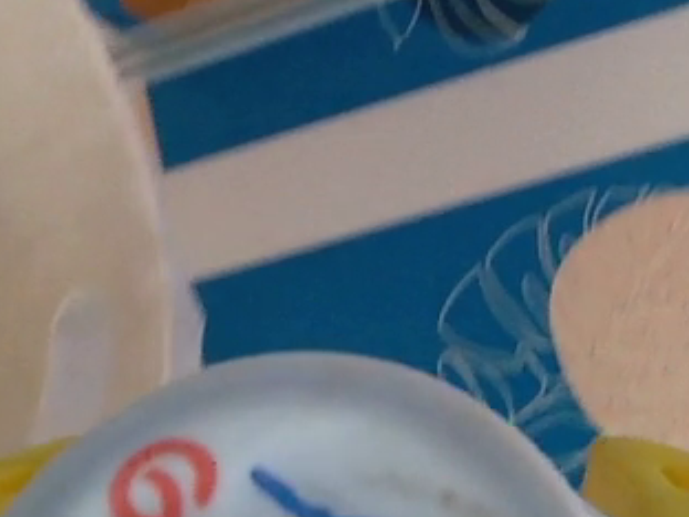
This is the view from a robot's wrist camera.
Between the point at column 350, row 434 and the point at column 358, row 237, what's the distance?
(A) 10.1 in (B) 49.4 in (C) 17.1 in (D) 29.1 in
(D) 29.1 in

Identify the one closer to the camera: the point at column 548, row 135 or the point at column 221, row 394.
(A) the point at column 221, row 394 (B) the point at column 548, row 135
(A) the point at column 221, row 394

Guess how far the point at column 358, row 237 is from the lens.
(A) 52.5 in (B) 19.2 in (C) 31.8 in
(C) 31.8 in

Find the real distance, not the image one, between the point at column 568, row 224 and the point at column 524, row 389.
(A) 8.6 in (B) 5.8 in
(B) 5.8 in

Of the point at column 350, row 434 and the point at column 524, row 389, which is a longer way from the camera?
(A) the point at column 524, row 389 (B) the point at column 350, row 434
(A) the point at column 524, row 389

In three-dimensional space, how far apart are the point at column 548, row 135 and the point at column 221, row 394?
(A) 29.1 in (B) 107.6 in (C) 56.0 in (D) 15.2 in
(A) 29.1 in

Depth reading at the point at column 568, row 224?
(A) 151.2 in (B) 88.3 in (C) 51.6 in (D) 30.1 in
(D) 30.1 in

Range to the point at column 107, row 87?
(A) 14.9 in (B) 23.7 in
(A) 14.9 in

